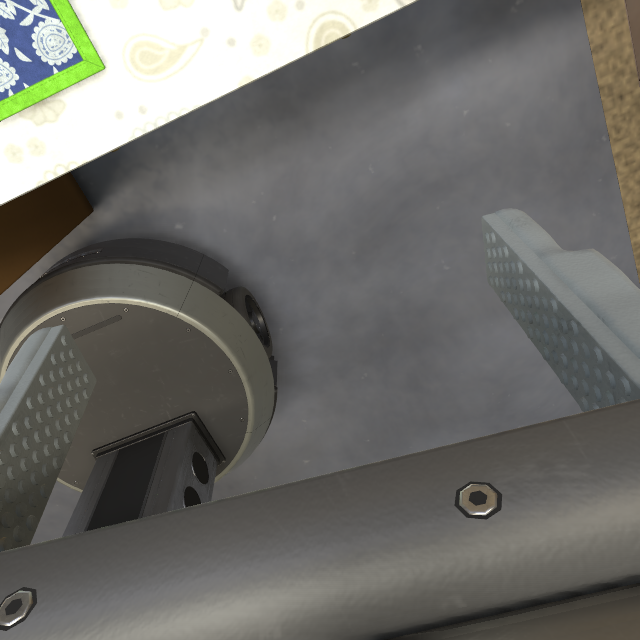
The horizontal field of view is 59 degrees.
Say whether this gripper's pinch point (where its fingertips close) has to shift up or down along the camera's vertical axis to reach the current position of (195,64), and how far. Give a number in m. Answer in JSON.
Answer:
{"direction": "up", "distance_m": 0.166}

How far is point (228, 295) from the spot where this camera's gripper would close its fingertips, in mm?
1031

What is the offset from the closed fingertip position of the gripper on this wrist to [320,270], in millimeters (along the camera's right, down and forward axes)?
(12, -104, 1102)

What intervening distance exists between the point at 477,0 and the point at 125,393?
973mm

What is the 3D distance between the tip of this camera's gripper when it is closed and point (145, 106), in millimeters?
298

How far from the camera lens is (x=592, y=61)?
3.575 feet

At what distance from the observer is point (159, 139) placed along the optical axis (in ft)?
3.657

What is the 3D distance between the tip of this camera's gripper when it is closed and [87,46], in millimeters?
311

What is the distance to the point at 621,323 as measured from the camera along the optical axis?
0.311 ft

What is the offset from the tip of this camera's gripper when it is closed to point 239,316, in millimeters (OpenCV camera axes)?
(-142, -2, 929)

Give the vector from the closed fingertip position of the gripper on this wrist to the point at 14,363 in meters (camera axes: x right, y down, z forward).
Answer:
(-0.062, 0.015, -0.016)

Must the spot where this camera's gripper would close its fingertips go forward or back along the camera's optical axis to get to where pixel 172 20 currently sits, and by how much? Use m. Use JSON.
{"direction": "forward", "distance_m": 0.216}

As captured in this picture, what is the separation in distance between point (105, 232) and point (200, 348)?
14.33 inches

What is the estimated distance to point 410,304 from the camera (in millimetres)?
1302

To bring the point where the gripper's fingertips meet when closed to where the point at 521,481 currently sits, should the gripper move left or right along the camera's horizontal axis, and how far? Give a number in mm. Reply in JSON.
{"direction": "right", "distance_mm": 32}

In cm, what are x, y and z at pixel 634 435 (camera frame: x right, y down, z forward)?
(3.3, 1.2, 6.0)

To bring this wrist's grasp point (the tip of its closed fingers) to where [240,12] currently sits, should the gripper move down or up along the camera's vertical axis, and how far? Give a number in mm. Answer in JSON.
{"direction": "up", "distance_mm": 194}

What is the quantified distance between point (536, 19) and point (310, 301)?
70.5 centimetres

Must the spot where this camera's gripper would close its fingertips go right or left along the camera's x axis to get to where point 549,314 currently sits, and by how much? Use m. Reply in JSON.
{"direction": "right", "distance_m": 0.056}

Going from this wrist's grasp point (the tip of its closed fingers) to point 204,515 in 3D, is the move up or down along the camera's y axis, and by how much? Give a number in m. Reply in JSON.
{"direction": "down", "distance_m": 0.027}
